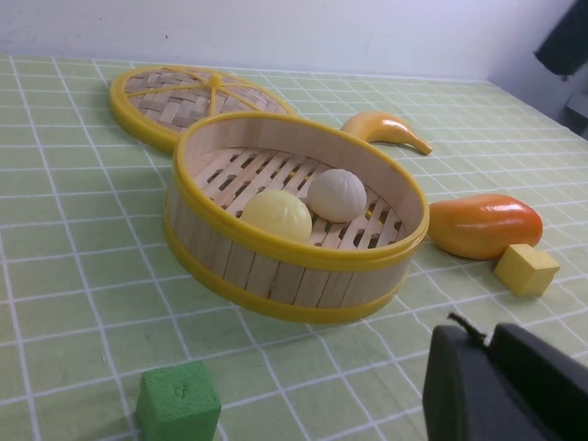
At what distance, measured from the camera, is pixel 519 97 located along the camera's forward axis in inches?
46.62

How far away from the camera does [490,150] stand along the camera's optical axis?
2.735ft

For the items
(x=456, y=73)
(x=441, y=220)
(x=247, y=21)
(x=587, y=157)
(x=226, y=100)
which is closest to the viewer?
(x=441, y=220)

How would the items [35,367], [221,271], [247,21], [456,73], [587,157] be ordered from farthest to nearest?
[456,73] > [587,157] > [247,21] > [221,271] > [35,367]

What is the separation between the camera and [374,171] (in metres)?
0.543

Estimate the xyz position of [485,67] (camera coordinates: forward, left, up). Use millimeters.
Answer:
(1080, -362, 290)

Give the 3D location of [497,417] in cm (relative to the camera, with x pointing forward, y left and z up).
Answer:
(8.6, -3.1, -3.0)

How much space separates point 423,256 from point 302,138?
168 mm

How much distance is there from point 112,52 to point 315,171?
0.348m

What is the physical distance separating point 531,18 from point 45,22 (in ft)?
2.787

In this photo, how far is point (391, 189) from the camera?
52.7 centimetres

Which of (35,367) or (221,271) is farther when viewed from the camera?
(221,271)

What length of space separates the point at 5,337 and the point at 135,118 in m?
0.299

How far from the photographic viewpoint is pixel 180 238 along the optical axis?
0.426 metres

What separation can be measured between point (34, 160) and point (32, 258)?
13.6 centimetres

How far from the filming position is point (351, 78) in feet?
3.052

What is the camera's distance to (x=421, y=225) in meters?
0.442

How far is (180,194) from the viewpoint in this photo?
0.416 m

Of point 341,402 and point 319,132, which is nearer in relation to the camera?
point 341,402

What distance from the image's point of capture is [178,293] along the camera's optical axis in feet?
1.321

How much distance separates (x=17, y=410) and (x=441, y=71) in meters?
0.930

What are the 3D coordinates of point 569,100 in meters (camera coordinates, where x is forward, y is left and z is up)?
(1.272, -0.610, 0.267)

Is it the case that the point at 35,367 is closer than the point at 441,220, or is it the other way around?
the point at 35,367
